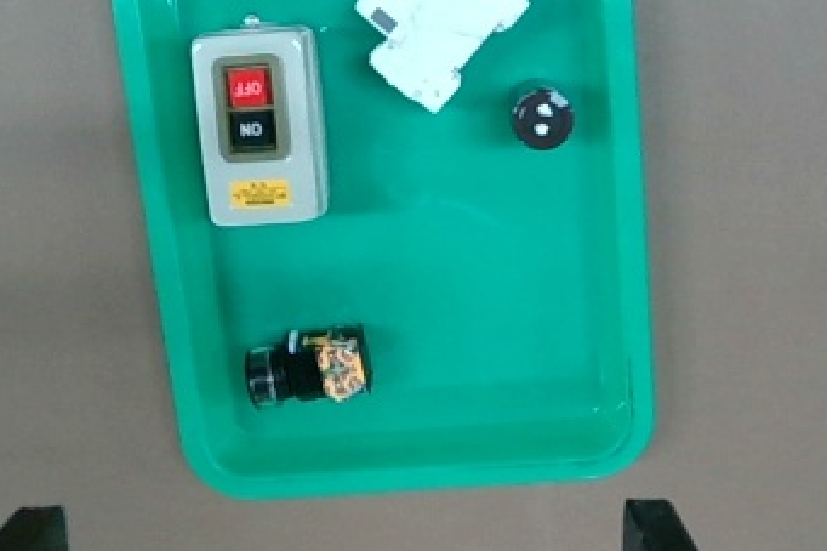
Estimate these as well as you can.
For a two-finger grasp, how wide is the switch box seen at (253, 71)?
about 62 mm
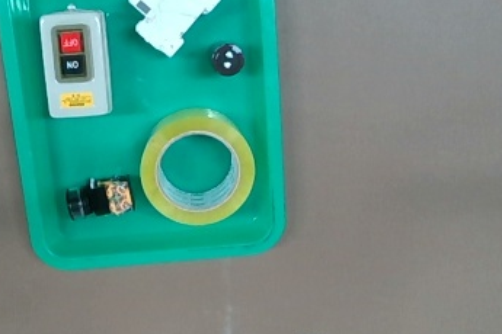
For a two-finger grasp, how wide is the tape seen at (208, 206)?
about 110 mm
